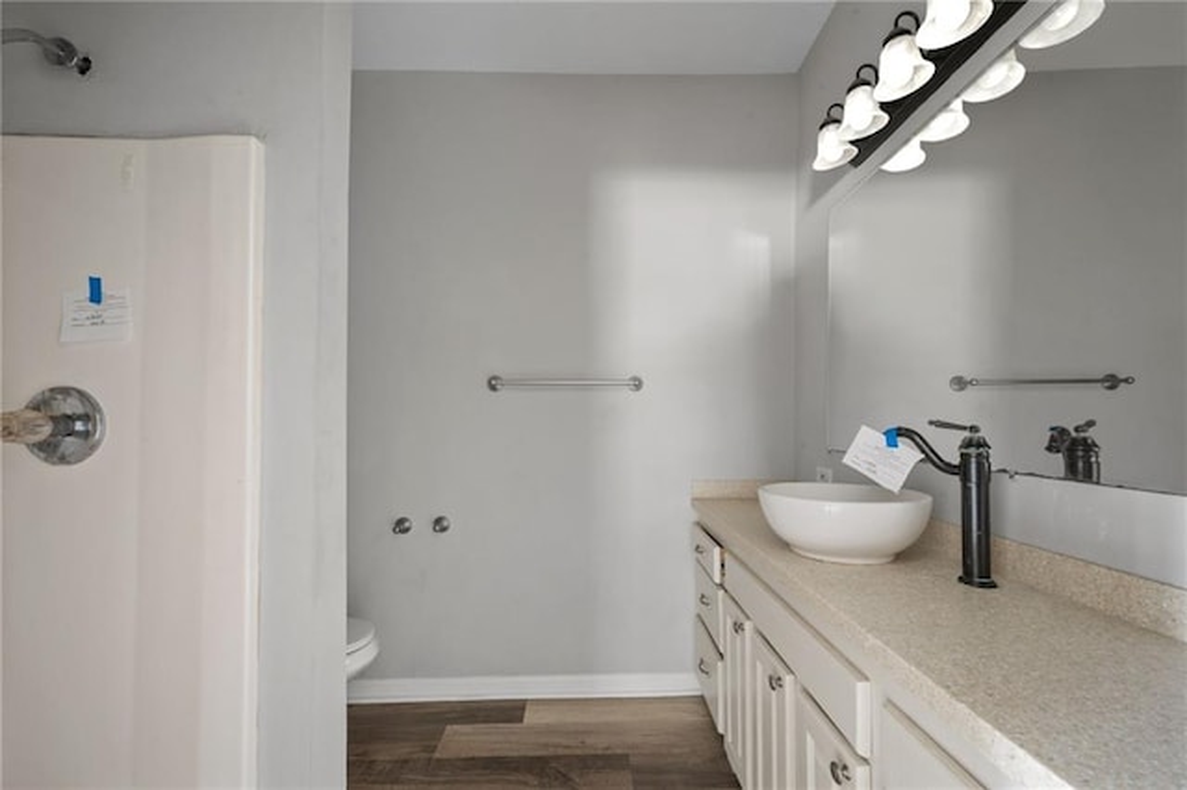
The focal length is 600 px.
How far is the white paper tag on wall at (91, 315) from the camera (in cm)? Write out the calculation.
Endpoints: (61, 316), (132, 316)
Physical size: about 13.0 cm
Size in pixels = 132 - 61 = 71 px
Depth = focal length * physical size / size in pixels = 600 * 13.0 / 71 = 109.9 cm
